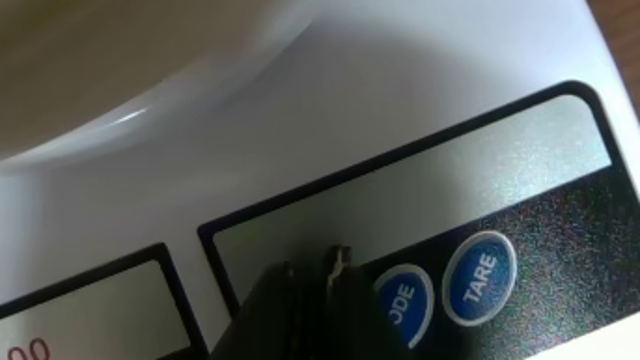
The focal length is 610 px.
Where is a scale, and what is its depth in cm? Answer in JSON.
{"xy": [15, 295], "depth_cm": 9.4}
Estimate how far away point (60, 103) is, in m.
0.096
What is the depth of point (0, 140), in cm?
9.7
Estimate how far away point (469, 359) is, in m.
0.095
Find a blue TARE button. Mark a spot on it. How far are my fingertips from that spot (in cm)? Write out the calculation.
Where the fingertips would meet: pixel (310, 304), depth ≈ 9.5 cm
Blue TARE button: pixel (480, 275), depth ≈ 9.5 cm
Forward = object depth - fingertip depth = 9.5 - 9.5 = 0.0 cm
Right of the fingertips ≈ 2.7 cm
Down from the fingertips ≈ -0.5 cm
Total distance = √(forward² + right² + down²) = √(0.0² + 2.7² + (-0.5)²) = 2.7 cm
